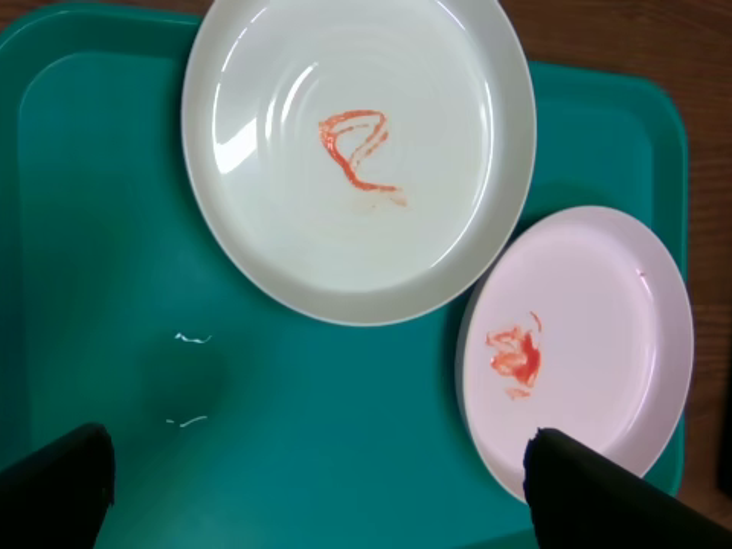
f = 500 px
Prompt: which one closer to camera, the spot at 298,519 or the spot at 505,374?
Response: spot at 298,519

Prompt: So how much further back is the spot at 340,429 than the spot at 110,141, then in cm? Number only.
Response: 5

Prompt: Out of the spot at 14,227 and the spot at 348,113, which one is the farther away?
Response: spot at 348,113

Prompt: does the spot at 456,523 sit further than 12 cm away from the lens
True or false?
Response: true

